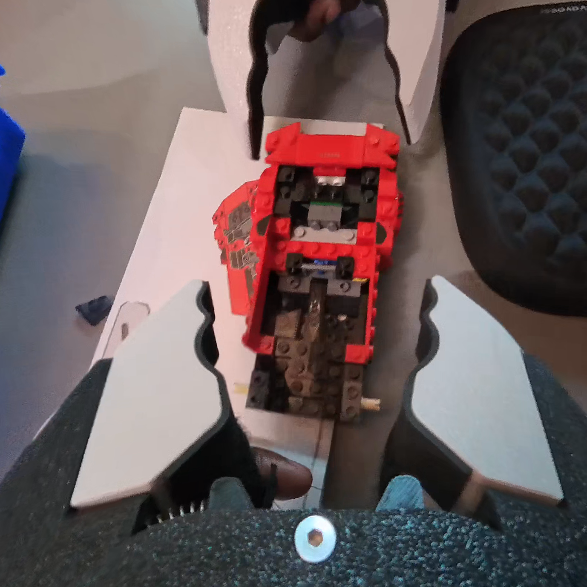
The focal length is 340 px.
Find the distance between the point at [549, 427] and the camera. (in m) Roughly 0.07 m.
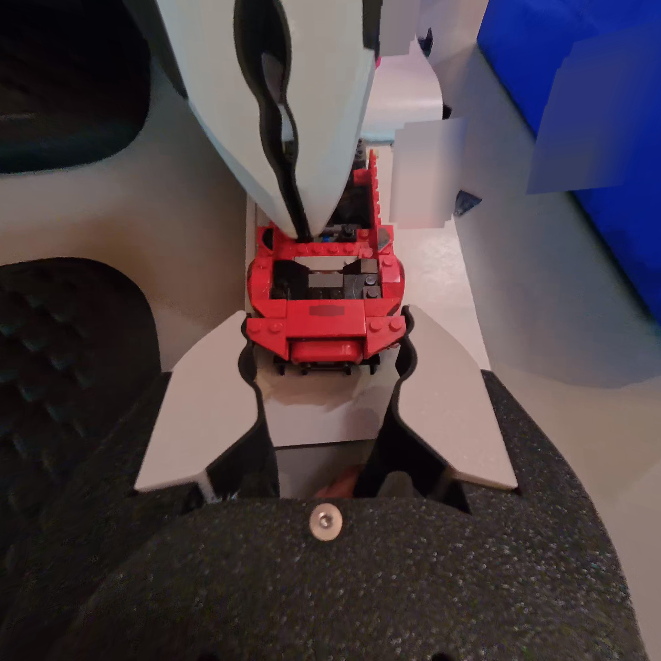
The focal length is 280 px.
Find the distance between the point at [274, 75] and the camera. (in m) Roughly 0.11 m.
